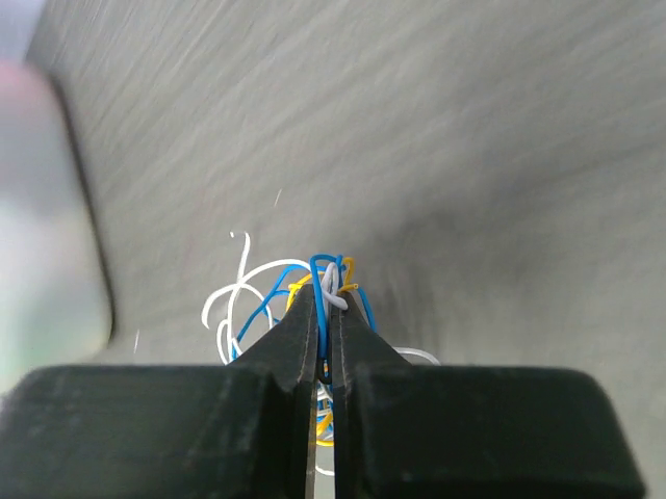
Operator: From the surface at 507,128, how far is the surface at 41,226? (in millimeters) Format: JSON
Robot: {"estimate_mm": 378}
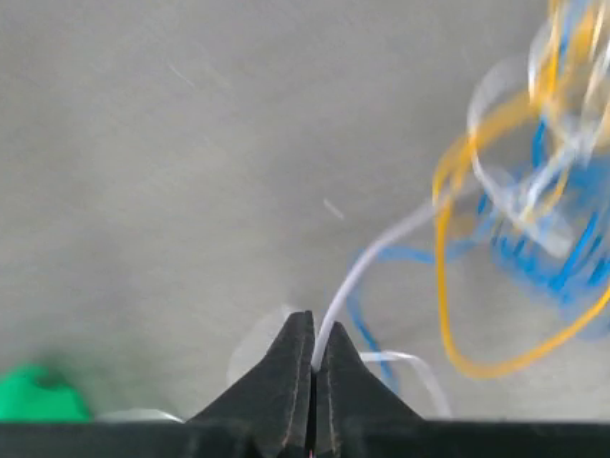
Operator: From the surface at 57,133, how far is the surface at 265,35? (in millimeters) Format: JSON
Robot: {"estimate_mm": 162}
